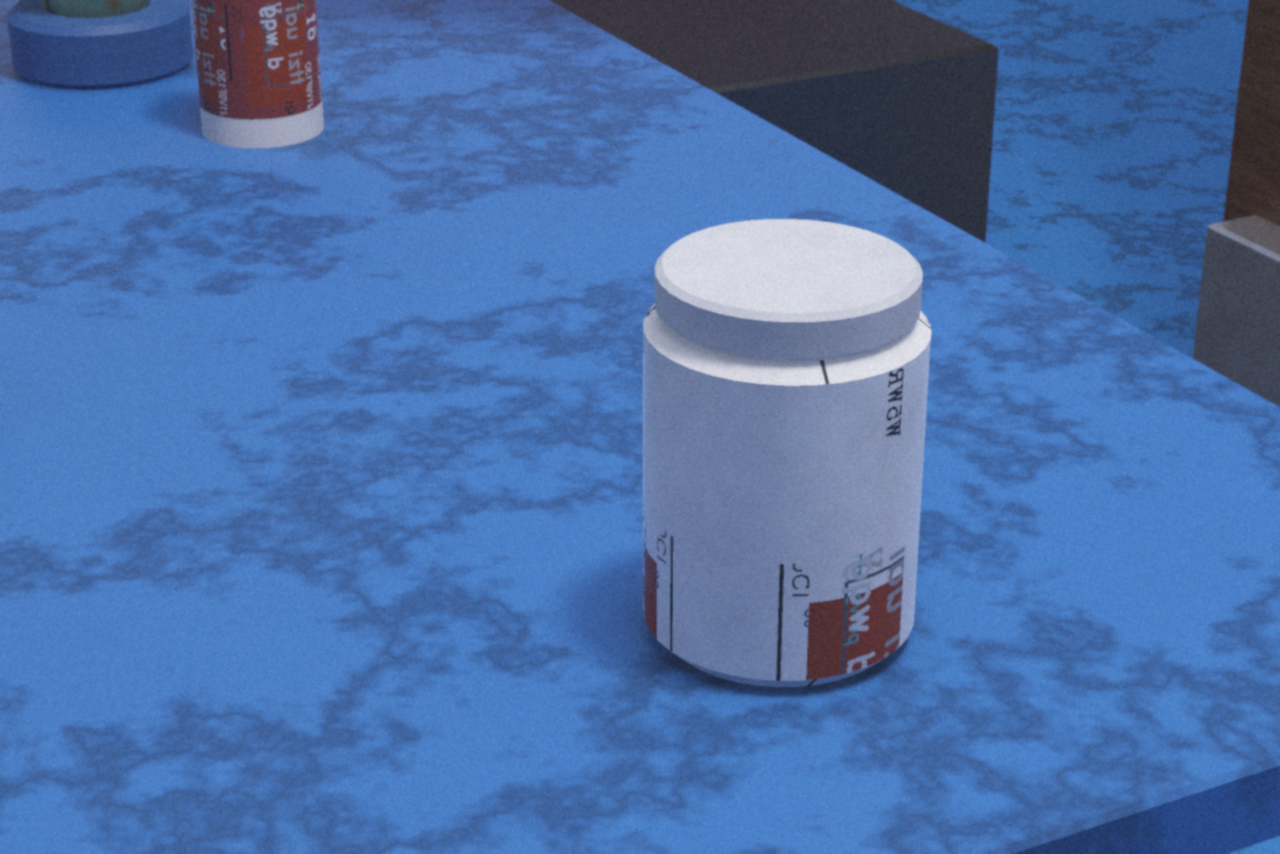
Q: Pixel [779, 604] and pixel [1256, 238]: which one is nearer to the camera? Use a full sentence.
A: For pixel [779, 604] versus pixel [1256, 238], closer to the camera is pixel [779, 604].
Q: Which has the larger depth value, pixel [266, 89] or pixel [669, 329]? Use a full sentence.
A: Of pixel [266, 89] and pixel [669, 329], the one sitting further away is pixel [266, 89].
Q: Give me the range from the camera to the jar at [783, 450]. Use centimetres. Use a full sentence.
A: The distance between the lens and the jar at [783, 450] is 66.6cm.
